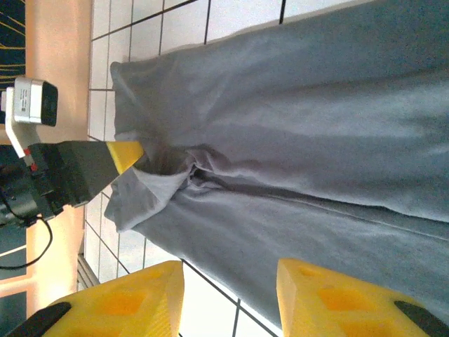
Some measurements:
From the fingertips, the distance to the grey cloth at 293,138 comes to 144mm.
